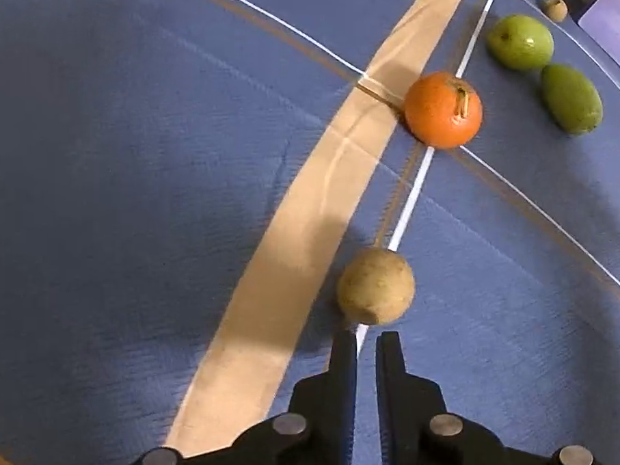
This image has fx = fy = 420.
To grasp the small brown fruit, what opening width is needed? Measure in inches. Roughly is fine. Looks like 1 in.
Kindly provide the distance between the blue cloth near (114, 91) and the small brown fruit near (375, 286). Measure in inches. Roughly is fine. They're about 5 in apart.
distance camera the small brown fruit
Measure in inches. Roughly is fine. Maybe 5 in.
